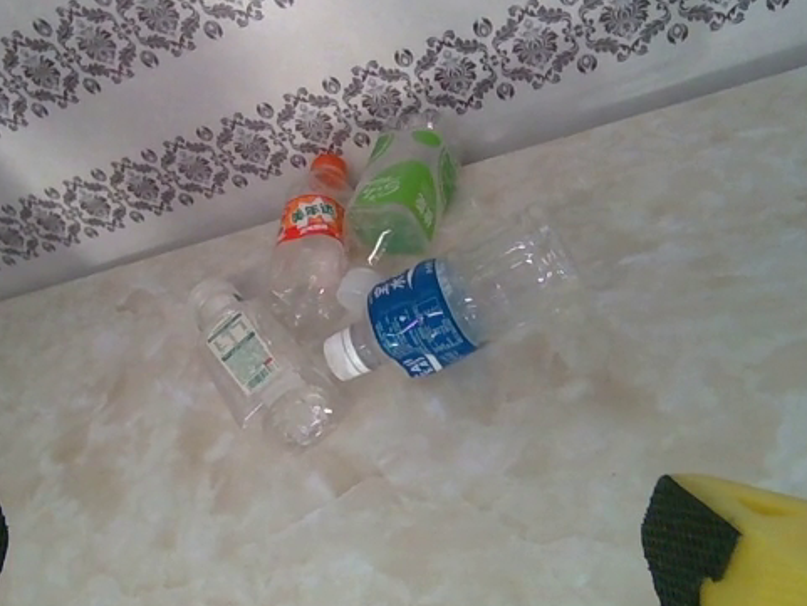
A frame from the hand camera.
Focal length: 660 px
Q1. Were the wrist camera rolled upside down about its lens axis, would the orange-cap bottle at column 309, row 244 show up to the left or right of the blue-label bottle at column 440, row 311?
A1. right

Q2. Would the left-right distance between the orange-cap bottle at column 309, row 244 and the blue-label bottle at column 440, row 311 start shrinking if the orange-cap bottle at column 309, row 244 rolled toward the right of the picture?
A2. yes

